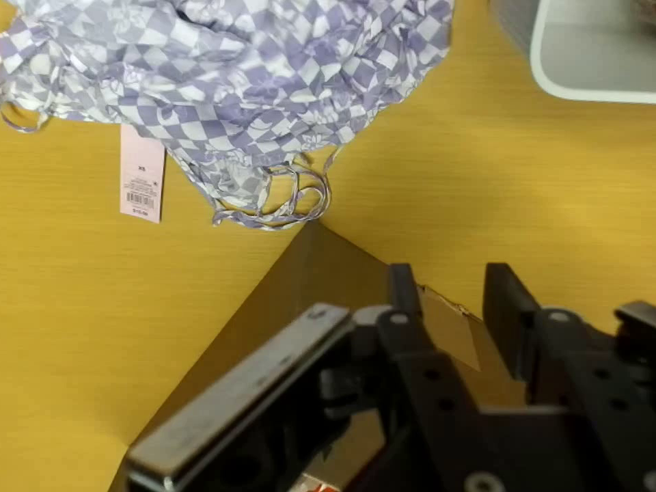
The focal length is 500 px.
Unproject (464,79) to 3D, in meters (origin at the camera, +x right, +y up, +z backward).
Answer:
(0.111, 0.136, -0.401)

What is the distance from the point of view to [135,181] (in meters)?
0.48

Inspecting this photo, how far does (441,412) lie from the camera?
85 millimetres

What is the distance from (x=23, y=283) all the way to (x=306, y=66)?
406 millimetres

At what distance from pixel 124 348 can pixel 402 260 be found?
34.2 cm

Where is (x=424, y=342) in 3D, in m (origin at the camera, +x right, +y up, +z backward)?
(0.022, -0.022, -0.112)

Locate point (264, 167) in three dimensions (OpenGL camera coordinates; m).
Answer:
(-0.055, 0.069, -0.445)

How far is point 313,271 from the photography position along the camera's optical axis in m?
0.40

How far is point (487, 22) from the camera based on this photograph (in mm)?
377

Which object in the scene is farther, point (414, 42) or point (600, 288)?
point (600, 288)

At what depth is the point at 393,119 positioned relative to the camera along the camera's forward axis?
424 mm

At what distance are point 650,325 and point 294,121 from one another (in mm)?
309

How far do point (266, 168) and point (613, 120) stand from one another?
0.984ft

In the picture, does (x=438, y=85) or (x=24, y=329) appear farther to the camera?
(x=24, y=329)

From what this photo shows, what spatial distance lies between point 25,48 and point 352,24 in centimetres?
25.4

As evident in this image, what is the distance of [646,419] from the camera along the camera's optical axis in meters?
0.08

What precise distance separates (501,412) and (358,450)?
0.03 metres

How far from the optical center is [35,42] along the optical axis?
1.323ft

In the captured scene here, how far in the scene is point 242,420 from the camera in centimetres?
9.5

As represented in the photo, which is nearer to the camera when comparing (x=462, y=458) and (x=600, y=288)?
(x=462, y=458)

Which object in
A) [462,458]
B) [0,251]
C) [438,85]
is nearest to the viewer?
[462,458]

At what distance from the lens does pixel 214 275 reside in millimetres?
531

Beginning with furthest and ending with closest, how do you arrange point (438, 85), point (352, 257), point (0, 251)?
1. point (0, 251)
2. point (352, 257)
3. point (438, 85)
